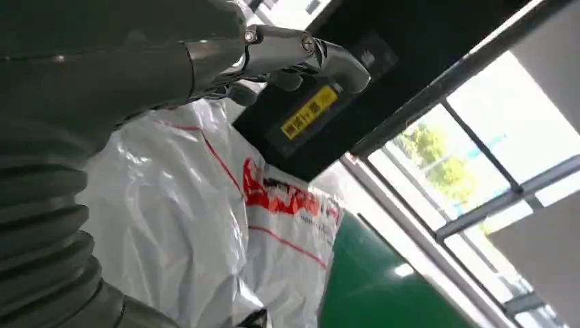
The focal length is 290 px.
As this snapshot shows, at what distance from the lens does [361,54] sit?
347mm

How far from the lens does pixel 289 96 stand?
395 millimetres

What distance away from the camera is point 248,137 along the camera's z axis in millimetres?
438
